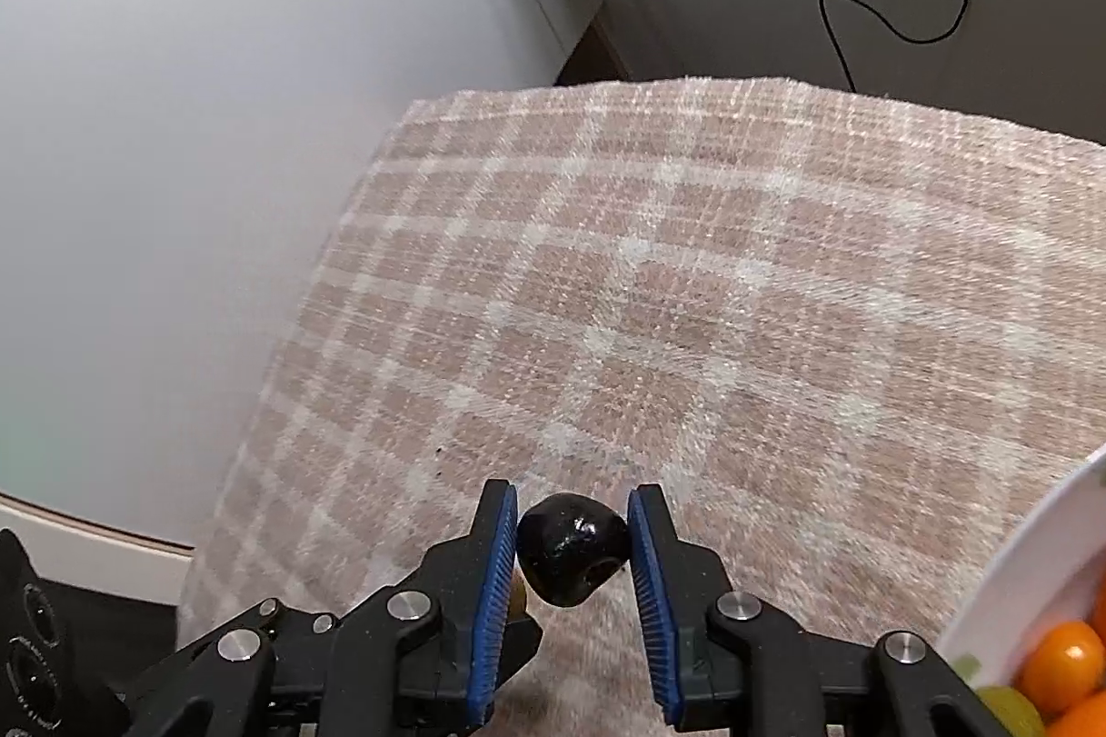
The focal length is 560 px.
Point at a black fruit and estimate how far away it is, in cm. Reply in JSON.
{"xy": [570, 550], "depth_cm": 11.9}
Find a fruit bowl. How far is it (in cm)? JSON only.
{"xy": [1017, 565], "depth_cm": 9.3}
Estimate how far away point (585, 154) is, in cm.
24.6
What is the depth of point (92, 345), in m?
0.229
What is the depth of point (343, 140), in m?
0.337
